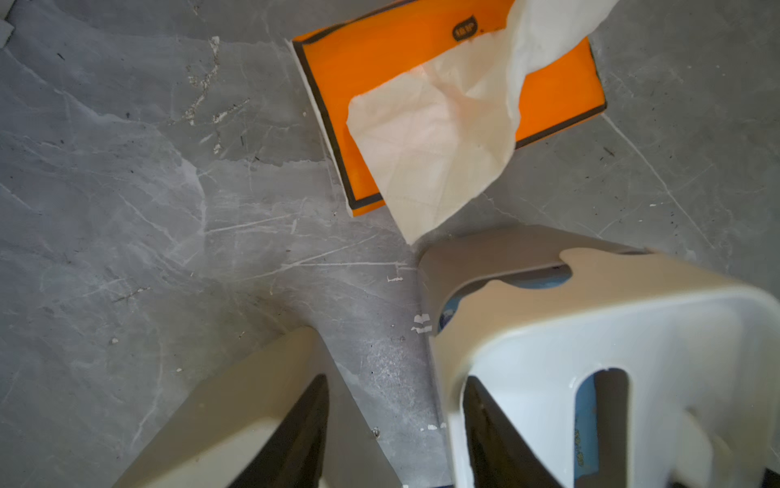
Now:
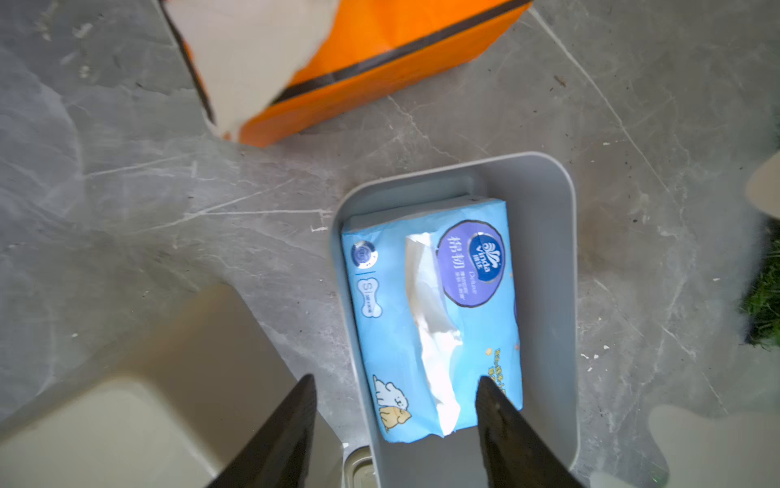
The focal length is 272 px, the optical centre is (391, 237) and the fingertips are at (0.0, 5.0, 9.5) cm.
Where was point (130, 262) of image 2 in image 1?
[233, 306]
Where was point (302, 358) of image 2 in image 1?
[371, 398]
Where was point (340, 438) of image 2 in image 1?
[401, 480]
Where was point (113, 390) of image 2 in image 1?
[260, 429]
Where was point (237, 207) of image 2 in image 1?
[325, 259]
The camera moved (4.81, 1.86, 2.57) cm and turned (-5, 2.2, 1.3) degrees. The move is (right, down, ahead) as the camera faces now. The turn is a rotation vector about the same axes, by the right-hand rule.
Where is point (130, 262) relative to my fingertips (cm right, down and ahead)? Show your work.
In image 1: (233, 306)
Lens distortion: small
With the camera's turn undone = (233, 306) rotated by (5, -2.2, -1.3) degrees = (223, 286)
Shift in x = 223 - 130 = 93 px
Pixels from centre = 223 - 391 = -168 px
Depth = (focal length * move right - pixels from centre * move ahead) / shift = (272 * 4.81 - (-168) * 2.57) / 93 = (1308.32 - (-431.76)) / 93 = 1740.08 / 93 = 18.7 cm
Right of the camera = (x - centre x) * depth / focal length = (130 - 391) * 18.7 / 272 = -17.9 cm
Down from the camera = (y - centre y) * depth / focal length = (262 - 237) * 18.7 / 272 = 1.7 cm
From the fingertips = (right, down, depth) - fingertips = (-17.9, 1.7, 18.7) - (0.0, 5.0, 9.5) = (-17.9, -3.3, 9.2) cm
Between the fingers? no
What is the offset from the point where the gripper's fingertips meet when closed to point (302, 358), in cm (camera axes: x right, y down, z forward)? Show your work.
In image 1: (371, 398)
Lens distortion: small
With the camera's turn undone = (371, 398) rotated by (5, -2.2, -1.3) degrees = (365, 368)
Shift in x = 365 - 302 = 63 px
Pixels from centre = 365 - 391 = -26 px
Depth = (focal length * move right - pixels from centre * move ahead) / shift = (272 * 4.81 - (-26) * 2.57) / 63 = (1308.32 - (-66.82)) / 63 = 1375.14 / 63 = 21.8 cm
Right of the camera ≈ -7.2 cm
Down from the camera ≈ 9.1 cm
From the fingertips = (right, down, depth) - fingertips = (-7.2, 9.1, 21.8) - (0.0, 5.0, 9.5) = (-7.2, 4.1, 12.3) cm
Between the fingers? no
